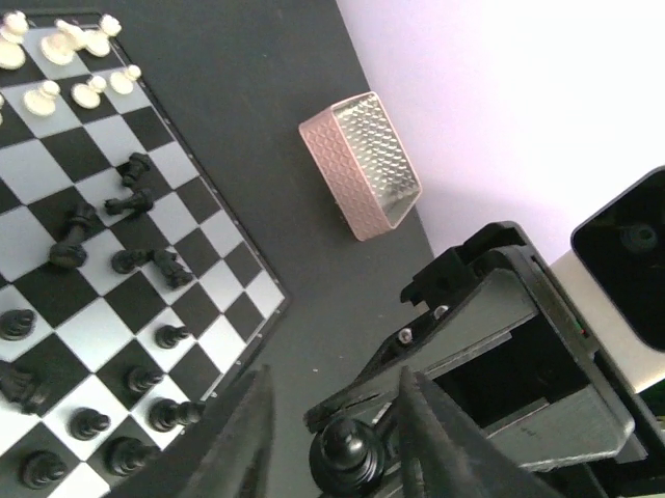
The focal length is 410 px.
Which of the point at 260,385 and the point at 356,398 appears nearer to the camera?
the point at 260,385

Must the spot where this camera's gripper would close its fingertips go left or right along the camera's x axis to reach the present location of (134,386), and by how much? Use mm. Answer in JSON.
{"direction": "left", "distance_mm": 117}

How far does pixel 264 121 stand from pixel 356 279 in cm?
21.5

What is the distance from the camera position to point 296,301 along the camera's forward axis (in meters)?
0.405

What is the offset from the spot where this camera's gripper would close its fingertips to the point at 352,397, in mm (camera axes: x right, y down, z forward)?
(5, 9, 21)

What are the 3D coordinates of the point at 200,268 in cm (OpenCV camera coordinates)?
(-10.1, 1.2, 30.5)

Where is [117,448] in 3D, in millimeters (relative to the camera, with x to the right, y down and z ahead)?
(-119, 108, 221)

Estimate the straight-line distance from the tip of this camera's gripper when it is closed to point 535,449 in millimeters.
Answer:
62

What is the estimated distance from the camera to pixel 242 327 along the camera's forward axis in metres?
0.321

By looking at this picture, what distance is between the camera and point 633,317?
0.410ft

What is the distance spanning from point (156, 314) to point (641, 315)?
0.256 metres

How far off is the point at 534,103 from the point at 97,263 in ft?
2.202

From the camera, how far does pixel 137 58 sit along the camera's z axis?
33.5cm

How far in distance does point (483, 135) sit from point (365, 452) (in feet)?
2.293

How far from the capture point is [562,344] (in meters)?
0.125

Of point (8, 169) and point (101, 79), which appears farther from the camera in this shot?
point (101, 79)

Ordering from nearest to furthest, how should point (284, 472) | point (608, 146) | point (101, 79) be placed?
point (101, 79), point (284, 472), point (608, 146)

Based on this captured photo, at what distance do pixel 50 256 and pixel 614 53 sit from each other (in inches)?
29.17

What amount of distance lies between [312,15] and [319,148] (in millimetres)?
280

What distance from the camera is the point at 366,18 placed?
30.08 inches

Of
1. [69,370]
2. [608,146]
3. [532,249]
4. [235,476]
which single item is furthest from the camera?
[608,146]

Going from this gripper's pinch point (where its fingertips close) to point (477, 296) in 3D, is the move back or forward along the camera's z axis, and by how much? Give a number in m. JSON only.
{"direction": "forward", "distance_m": 0.036}

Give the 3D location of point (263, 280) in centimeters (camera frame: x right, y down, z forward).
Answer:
(-6.2, 2.5, 35.6)

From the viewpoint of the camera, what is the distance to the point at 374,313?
51.9 cm

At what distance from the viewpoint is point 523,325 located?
0.434ft

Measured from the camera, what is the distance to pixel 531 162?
0.675 meters

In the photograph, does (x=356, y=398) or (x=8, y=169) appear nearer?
(x=356, y=398)
